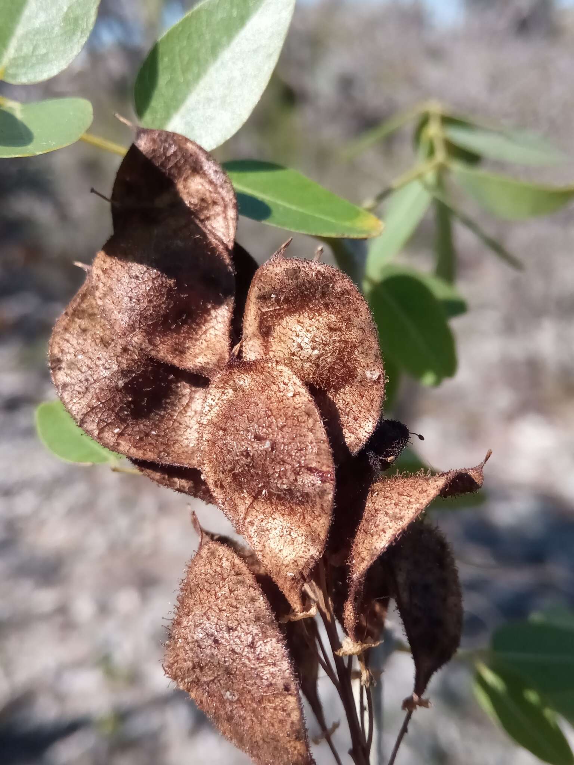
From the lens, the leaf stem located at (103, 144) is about 98 mm away.
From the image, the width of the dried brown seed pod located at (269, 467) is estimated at 12 mm.
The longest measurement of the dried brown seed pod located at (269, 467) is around 24 mm.
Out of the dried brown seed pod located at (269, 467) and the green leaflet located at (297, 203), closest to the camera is the dried brown seed pod.
